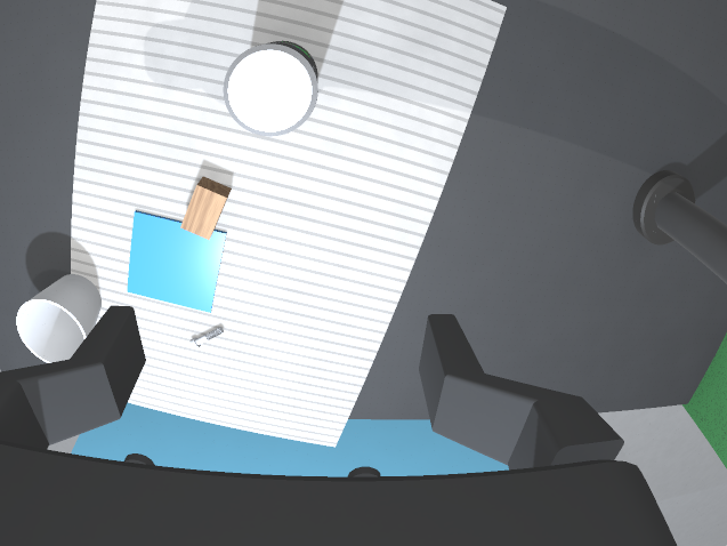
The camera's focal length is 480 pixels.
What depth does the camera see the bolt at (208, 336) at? Roughly 53.2 cm.
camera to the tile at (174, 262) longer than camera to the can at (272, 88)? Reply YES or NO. YES
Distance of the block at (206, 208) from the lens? About 43.9 cm.
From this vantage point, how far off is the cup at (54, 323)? Approximately 48.3 cm.
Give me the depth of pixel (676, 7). Depth: 39.7 cm.
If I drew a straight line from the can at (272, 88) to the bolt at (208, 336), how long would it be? Approximately 32.4 cm.
